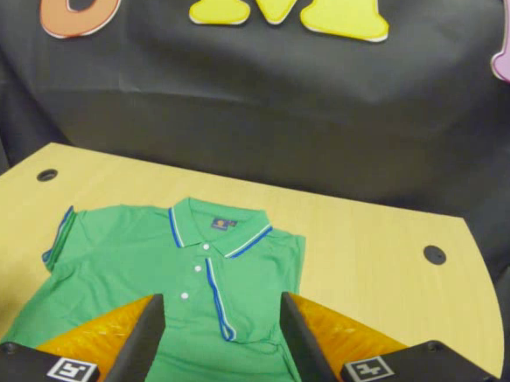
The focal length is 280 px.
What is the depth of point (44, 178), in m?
0.566
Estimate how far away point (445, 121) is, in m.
0.398
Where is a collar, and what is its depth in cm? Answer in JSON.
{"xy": [242, 237], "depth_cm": 45.5}
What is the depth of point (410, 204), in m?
0.530
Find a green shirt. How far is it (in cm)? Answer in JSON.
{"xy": [200, 252], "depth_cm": 42.2}
